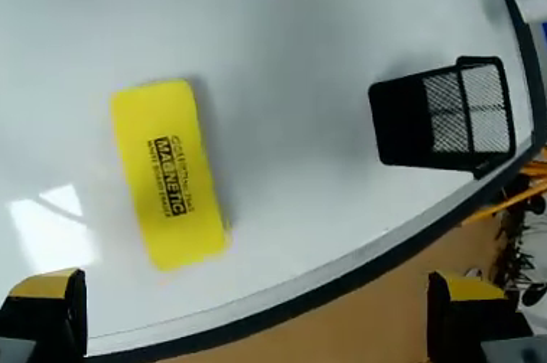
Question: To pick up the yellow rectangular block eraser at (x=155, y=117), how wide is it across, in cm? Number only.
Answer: 4.7

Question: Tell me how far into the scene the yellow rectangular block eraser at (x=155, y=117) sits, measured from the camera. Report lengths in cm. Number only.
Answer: 16.5

